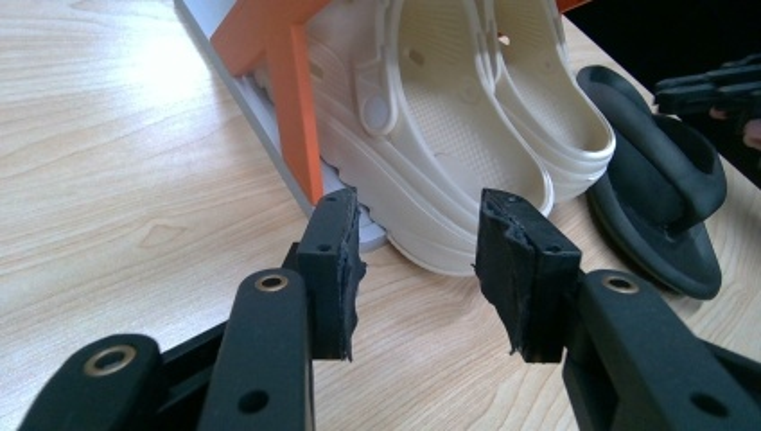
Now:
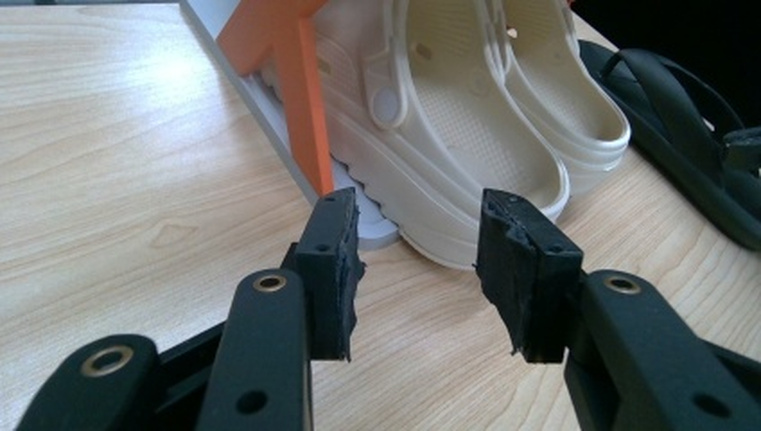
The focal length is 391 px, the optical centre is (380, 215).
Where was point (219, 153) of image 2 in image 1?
[211, 154]
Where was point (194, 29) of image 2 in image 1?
[188, 28]
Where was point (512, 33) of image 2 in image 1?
[504, 40]
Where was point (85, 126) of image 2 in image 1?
[76, 124]
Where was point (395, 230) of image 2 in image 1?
[383, 234]
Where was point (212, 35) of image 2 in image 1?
[206, 34]
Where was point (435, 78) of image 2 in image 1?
[426, 84]
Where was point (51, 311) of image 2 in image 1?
[38, 309]
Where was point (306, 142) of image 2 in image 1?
[296, 146]
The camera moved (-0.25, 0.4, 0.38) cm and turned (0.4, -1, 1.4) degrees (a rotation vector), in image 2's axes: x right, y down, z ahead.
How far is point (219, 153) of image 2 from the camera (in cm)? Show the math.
Match in image 1: (211, 154)
Lens distortion: small
Corrected for the turn = (211, 154) rotated by (-0.4, 1, -1.4) degrees = (218, 161)
Disparity in y = 161 - 153 = 8 px, too small to triangulate
Depth by eye ≈ 22.3 cm
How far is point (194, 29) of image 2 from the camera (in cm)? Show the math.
Match in image 1: (188, 28)
Lens distortion: small
Corrected for the turn = (188, 28) rotated by (-0.4, 1, -1.4) degrees = (193, 38)
Disparity in y = 38 - 29 = 9 px, too small to triangulate
Depth by eye ≈ 27.7 cm
